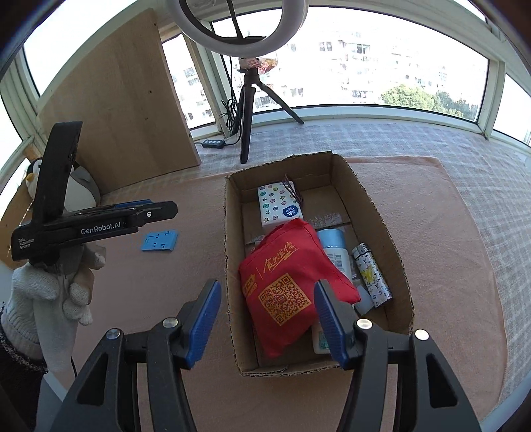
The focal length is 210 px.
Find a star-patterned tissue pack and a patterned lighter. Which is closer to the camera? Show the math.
Star-patterned tissue pack: at (277, 206), depth ≈ 27.1 cm
Patterned lighter: at (372, 279), depth ≈ 20.2 cm
Depths: 20.2 < 27.1
Closer: patterned lighter
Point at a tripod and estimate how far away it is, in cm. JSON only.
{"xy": [247, 110], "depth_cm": 34.8}
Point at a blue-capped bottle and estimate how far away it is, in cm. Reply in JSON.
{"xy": [334, 246], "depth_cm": 22.5}
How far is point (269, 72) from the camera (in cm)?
39.7
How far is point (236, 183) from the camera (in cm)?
29.9
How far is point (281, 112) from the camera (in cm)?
47.5
